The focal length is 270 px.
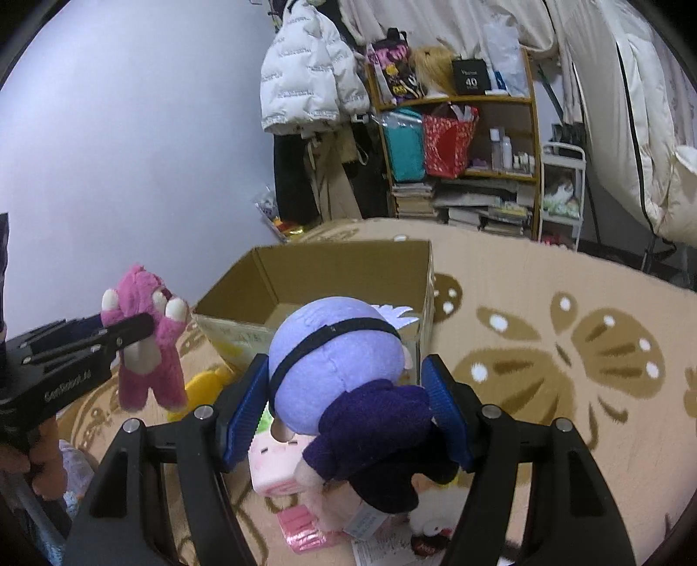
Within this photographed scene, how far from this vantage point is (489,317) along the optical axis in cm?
31.4

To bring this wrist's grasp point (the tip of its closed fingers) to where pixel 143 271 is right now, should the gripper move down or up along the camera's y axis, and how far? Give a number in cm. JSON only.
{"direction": "up", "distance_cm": 5.0}

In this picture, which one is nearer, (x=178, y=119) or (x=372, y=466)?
(x=372, y=466)

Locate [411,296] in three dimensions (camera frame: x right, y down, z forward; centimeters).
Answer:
(8.0, 1.0, 32.8)

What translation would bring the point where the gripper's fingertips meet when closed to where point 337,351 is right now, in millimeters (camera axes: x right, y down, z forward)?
(-4, -14, -32)

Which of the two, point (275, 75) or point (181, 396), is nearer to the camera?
point (181, 396)

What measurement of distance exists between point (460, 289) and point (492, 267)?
8.8 cm

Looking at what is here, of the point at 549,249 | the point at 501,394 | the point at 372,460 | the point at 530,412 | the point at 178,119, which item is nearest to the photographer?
the point at 372,460

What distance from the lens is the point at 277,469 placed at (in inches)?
6.69

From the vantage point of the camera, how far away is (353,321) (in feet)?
0.354

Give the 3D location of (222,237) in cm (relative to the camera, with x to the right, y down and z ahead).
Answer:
(-62.0, -25.9, 122.5)

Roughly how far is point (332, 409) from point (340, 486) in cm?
15.1

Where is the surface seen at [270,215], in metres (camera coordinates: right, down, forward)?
(-0.383, -0.365, 1.271)

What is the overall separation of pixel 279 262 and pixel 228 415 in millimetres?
305

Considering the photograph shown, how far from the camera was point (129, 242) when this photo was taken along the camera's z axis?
87.7 cm

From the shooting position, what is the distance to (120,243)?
0.845 metres

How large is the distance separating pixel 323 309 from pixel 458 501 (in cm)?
20.0

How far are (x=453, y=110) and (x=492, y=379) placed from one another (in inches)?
38.44

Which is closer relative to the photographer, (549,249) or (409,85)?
(549,249)

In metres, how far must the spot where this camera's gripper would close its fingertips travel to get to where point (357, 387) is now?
0.037

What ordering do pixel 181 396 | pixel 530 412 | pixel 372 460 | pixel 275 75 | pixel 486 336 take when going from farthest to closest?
pixel 275 75
pixel 486 336
pixel 530 412
pixel 181 396
pixel 372 460

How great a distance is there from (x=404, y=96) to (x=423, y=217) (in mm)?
571

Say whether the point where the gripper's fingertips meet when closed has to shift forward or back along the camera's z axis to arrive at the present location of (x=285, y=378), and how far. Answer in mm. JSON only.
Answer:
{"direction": "back", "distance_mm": 34}

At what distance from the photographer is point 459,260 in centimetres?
43.7

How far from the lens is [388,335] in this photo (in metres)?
0.111

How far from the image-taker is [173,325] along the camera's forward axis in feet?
0.570

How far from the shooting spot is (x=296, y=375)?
94 millimetres
